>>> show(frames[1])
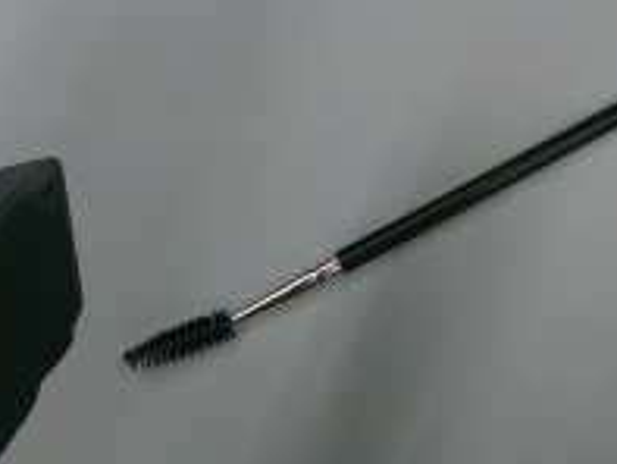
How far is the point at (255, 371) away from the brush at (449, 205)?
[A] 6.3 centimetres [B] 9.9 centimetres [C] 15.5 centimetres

A

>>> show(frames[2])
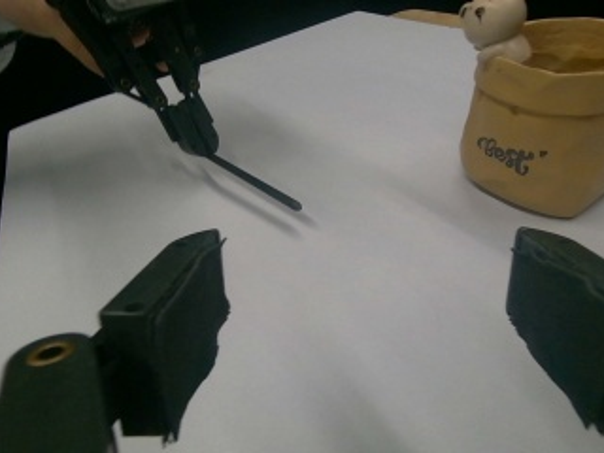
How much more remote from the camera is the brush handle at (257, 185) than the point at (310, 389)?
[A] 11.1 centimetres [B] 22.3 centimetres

A

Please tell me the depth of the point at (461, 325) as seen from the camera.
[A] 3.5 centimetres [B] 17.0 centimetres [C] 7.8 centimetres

B

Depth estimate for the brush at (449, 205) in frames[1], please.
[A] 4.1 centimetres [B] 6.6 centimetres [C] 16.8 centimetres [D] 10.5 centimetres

C

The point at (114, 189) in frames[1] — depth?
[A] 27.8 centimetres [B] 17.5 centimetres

B

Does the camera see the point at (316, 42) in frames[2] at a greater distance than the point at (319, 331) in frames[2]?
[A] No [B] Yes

B

